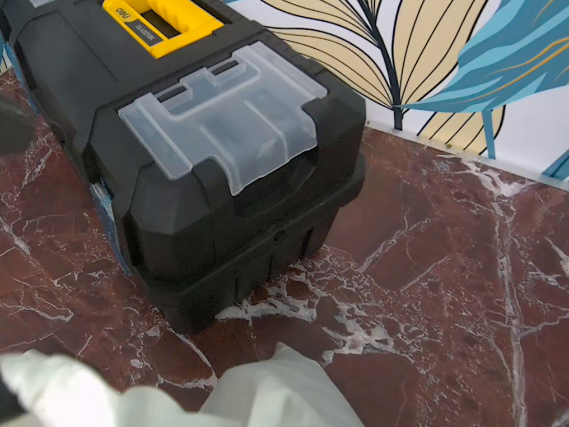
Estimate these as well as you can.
Which of these is closer to the viewer: pixel 564,211 or pixel 256,270?
a. pixel 256,270
b. pixel 564,211
a. pixel 256,270
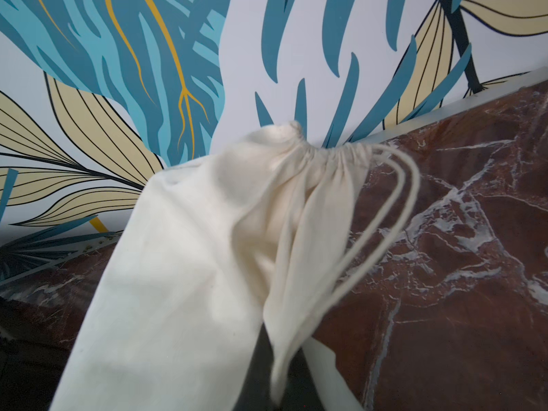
Which of these is closer to the viewer: pixel 40,361 or pixel 119,117?
a. pixel 40,361
b. pixel 119,117
a. pixel 40,361
